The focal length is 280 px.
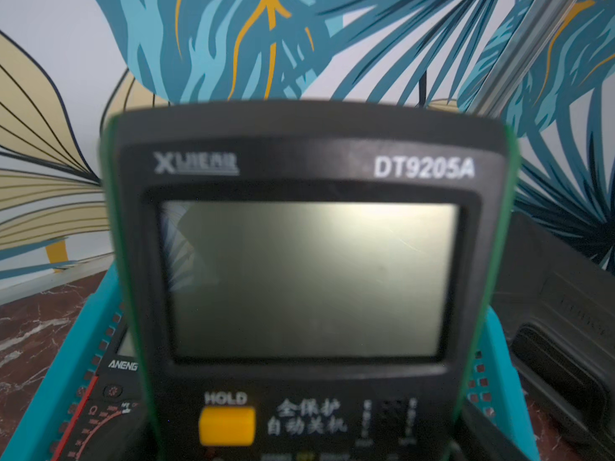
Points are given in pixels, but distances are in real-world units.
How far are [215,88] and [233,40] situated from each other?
4.6cm

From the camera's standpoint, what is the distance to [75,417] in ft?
0.60

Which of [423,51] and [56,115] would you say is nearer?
[56,115]

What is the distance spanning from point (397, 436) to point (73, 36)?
0.30 meters

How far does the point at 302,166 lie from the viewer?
5.3 cm

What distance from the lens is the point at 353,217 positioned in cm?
5.8

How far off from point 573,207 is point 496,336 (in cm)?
34.6

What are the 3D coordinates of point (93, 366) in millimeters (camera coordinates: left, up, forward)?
(170, -101, 220)

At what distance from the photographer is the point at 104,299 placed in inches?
9.08

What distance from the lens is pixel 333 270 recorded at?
0.198 ft

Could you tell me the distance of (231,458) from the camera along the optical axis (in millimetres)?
63

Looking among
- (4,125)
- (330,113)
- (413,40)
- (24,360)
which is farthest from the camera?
(413,40)

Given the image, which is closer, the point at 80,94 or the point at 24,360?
the point at 80,94

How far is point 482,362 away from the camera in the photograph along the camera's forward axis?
255mm

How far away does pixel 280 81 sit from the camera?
31.6 centimetres

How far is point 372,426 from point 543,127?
57.0 centimetres

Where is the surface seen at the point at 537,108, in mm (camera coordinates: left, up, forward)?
(-369, 182, 463)
